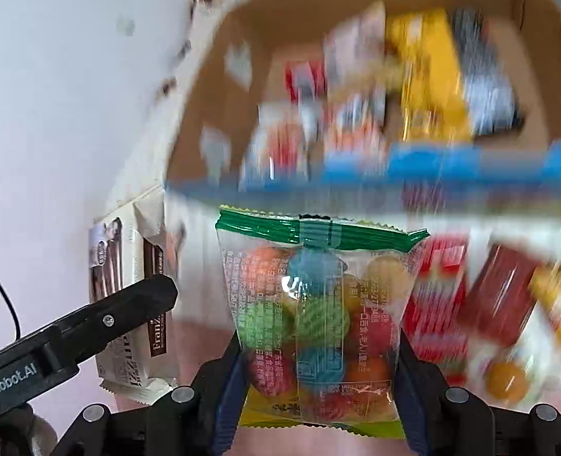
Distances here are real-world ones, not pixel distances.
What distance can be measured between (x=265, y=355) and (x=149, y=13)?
1707 millimetres

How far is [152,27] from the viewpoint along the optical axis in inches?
48.38

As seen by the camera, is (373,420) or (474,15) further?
(474,15)

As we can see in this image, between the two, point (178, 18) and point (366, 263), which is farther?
point (178, 18)

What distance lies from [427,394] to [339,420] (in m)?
0.033

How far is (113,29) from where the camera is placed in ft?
3.565

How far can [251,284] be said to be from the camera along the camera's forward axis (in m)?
0.094

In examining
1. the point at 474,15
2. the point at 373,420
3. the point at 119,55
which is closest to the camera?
the point at 373,420

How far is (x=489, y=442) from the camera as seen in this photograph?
4.4cm

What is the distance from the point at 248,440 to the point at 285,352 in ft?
0.674

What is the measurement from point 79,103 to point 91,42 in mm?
294

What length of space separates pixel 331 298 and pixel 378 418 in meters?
0.045

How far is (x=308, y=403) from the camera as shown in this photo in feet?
0.290

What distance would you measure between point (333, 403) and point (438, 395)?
3.4cm

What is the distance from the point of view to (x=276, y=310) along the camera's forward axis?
0.091 meters

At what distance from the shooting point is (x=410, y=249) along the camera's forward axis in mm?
89

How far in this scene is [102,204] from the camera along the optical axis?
117.3cm

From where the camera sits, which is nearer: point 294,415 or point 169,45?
point 294,415

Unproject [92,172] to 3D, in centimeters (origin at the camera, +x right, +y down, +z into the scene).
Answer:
(-78.6, -24.2, 113.2)

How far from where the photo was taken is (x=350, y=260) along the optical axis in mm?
89

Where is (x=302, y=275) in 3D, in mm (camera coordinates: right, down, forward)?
(6, 14, 90)

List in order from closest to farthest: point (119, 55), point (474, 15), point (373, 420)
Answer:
point (373, 420), point (474, 15), point (119, 55)

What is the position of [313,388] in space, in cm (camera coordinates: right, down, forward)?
(0.9, 4.9, 8.8)
